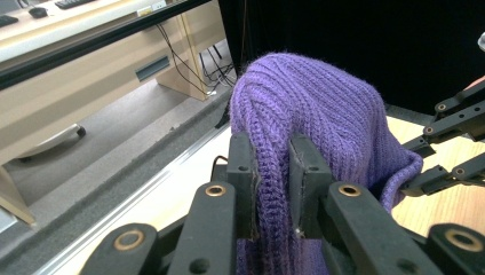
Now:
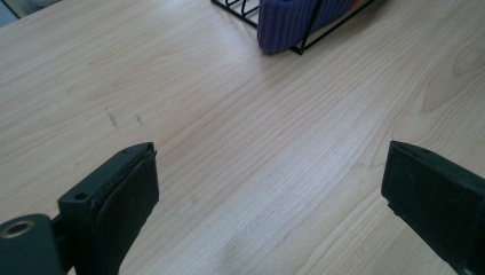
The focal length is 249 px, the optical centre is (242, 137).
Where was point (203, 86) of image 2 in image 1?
out of view
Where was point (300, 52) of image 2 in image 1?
out of view
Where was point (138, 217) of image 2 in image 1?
on the gripper
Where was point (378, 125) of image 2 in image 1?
out of view
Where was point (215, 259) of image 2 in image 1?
out of view
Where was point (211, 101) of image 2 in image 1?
out of view
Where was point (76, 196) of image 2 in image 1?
on the gripper
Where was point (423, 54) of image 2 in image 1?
out of view
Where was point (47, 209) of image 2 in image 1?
out of view
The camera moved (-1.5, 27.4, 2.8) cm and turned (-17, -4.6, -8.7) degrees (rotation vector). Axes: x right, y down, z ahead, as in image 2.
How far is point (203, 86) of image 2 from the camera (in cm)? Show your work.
In image 1: out of view, so can't triangulate
Estimated depth ≈ 24.7 cm
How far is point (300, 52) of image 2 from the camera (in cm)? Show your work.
In image 1: out of view, so can't triangulate
Estimated depth ≈ 25.4 cm
